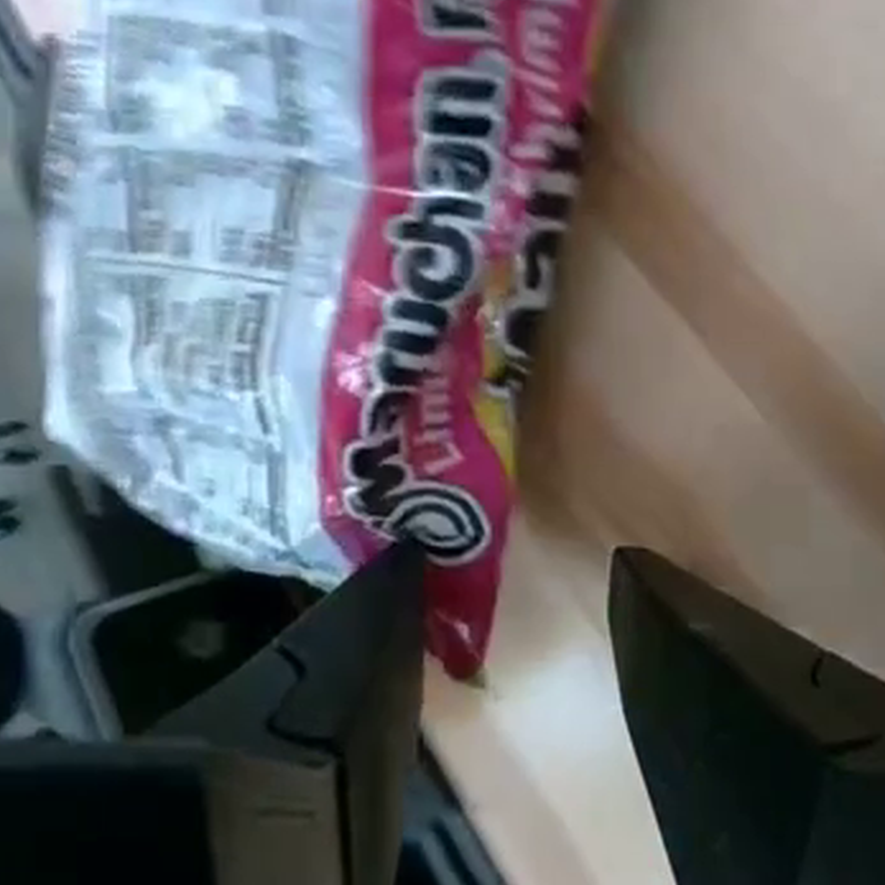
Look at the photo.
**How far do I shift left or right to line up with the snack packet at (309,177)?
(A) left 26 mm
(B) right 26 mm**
(A) left 26 mm

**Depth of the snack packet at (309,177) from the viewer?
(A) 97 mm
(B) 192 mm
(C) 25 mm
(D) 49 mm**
(A) 97 mm

